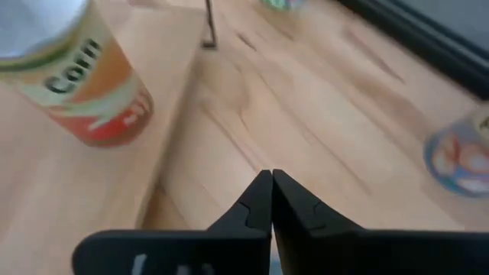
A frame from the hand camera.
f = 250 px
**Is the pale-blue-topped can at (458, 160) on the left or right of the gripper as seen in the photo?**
For the pale-blue-topped can at (458, 160), it's right.

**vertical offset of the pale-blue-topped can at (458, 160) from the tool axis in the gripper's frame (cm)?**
Go 3 centimetres down.

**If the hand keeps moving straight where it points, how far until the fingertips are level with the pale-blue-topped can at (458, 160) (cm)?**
Approximately 8 centimetres.

